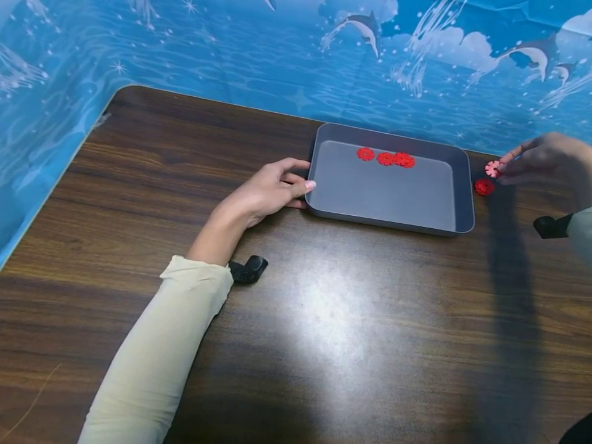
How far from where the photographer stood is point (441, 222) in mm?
458

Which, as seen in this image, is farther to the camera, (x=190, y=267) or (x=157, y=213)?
(x=157, y=213)

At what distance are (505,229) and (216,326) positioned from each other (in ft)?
1.591

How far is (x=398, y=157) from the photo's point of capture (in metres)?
0.505

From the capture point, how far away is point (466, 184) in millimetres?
489

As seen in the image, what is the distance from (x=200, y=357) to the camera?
1.231 ft

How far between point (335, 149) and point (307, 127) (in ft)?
0.235

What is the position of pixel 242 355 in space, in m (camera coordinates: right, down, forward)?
(-0.065, 0.184, 0.375)

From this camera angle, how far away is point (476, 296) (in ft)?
1.350

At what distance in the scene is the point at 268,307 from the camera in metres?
0.397

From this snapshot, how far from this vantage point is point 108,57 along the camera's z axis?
1.624 feet

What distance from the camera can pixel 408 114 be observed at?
479 millimetres

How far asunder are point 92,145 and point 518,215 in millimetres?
714

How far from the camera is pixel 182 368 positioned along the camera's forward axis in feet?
1.079

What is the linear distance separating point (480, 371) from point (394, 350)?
0.419 feet

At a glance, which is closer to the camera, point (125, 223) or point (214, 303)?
point (214, 303)

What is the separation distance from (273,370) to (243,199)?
23.8 centimetres

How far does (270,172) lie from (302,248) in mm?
130

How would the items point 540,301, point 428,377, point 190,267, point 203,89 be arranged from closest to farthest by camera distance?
1. point 190,267
2. point 428,377
3. point 540,301
4. point 203,89

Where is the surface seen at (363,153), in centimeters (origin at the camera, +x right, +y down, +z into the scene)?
(12.0, -13.6, 50.6)

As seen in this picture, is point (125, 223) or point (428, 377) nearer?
point (428, 377)

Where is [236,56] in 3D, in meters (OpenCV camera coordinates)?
(-0.086, -0.274, 0.449)

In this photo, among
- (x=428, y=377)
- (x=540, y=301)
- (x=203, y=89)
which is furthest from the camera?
(x=203, y=89)
